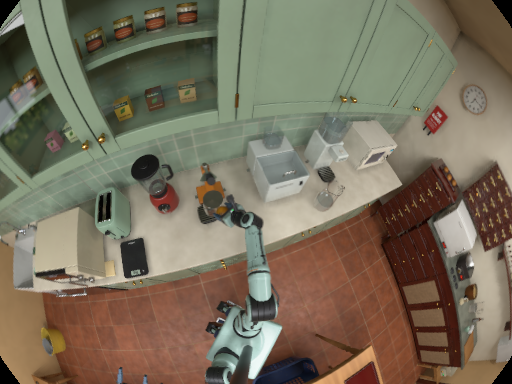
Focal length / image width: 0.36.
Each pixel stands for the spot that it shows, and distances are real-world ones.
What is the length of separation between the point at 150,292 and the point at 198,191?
4.344 ft

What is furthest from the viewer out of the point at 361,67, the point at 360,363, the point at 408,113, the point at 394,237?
the point at 394,237

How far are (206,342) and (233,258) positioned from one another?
0.995 m

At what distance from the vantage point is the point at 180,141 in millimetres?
939

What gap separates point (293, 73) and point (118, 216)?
104.2 cm

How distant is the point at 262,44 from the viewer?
364 millimetres

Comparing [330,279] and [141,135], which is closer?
[141,135]

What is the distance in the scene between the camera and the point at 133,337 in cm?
116.5

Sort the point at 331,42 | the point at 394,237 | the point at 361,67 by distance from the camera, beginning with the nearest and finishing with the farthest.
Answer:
the point at 331,42 → the point at 361,67 → the point at 394,237

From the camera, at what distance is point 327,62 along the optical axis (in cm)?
45.8

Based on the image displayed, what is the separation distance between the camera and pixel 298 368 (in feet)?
3.986

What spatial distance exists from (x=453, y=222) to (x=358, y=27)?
1.759 metres

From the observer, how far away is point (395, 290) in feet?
5.519

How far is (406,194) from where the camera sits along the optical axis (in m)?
1.527

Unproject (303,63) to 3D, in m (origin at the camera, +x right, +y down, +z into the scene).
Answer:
(0.144, -0.388, 0.447)

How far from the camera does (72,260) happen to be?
1.727 feet

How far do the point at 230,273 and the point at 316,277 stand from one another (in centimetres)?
91.1

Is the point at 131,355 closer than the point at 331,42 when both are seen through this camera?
No

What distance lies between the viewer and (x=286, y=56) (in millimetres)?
413

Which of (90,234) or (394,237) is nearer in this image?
(90,234)

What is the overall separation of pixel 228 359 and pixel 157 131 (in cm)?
101.9

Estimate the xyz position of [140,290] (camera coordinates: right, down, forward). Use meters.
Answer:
(-1.202, 1.025, 1.449)

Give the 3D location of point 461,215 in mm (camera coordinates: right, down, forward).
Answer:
(1819, 208, 867)
